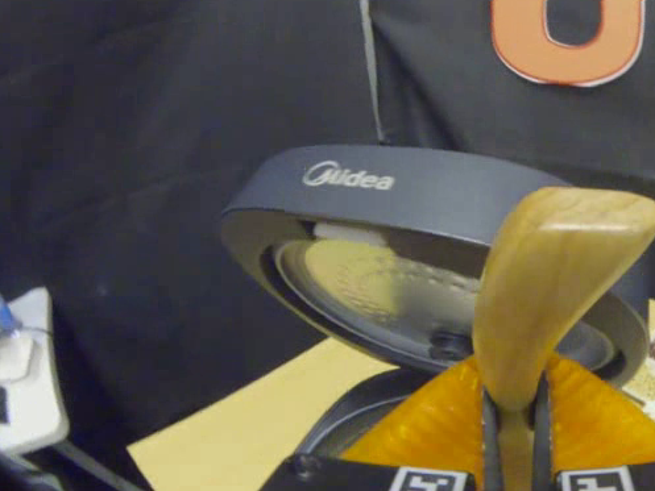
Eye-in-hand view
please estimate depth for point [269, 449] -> Its depth is about 50 cm.
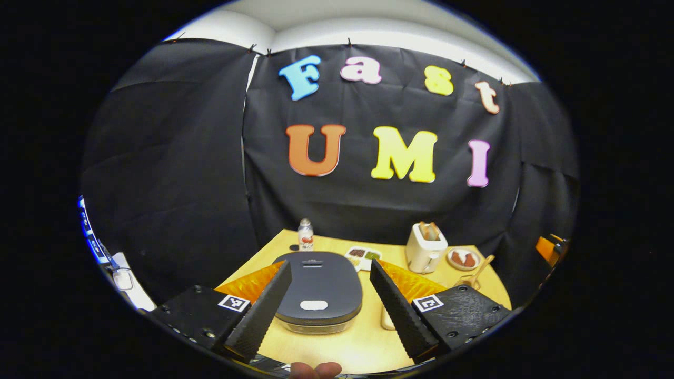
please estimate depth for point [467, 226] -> Its depth is about 73 cm.
